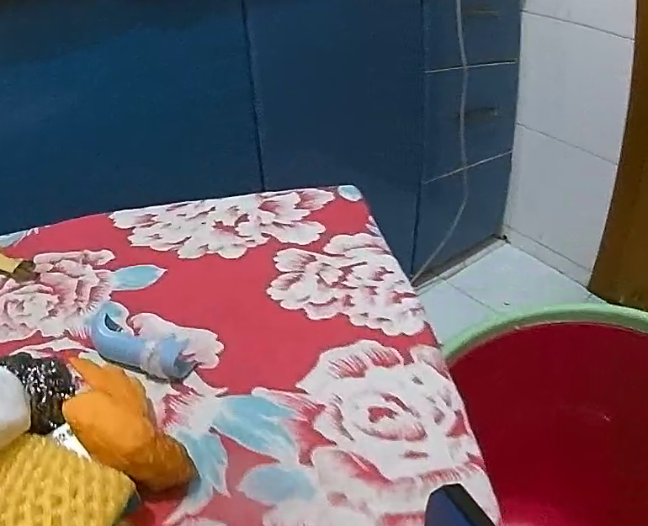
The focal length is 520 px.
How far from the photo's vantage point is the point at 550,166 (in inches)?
48.12

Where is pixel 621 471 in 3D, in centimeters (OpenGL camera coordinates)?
(25.2, -15.3, -34.7)

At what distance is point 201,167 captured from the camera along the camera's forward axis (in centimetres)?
72.2

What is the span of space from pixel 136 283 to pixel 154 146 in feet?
1.25

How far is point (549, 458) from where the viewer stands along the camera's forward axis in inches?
15.31

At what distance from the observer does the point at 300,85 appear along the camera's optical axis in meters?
0.77

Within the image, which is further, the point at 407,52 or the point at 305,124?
the point at 407,52

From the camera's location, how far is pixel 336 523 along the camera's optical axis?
0.19 metres

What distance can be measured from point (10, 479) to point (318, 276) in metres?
0.22

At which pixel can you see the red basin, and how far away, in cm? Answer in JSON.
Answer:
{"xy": [611, 455], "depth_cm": 35.2}

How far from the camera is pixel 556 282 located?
126.6 cm

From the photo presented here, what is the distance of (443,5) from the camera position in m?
0.90

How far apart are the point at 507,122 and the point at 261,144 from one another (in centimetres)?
73.0

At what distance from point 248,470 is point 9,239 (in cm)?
33.5

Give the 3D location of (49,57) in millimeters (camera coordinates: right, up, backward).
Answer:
(-306, 256, -516)

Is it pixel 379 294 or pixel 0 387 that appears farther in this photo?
pixel 379 294

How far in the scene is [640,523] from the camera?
32.8cm

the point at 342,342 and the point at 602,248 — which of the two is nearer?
the point at 342,342
